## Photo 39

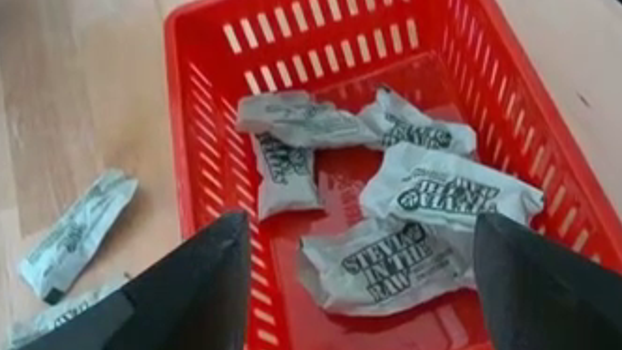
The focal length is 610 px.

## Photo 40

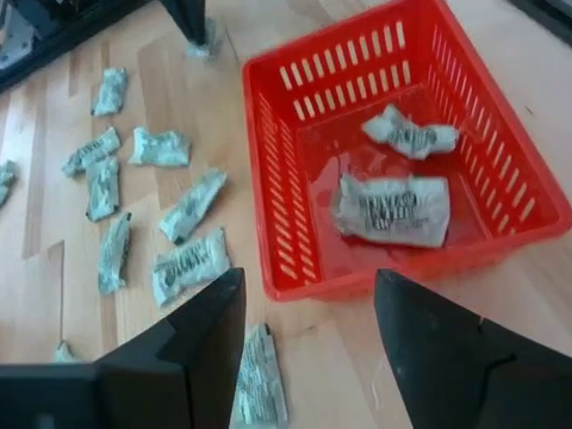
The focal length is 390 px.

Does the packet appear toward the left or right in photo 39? right
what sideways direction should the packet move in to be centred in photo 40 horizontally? left
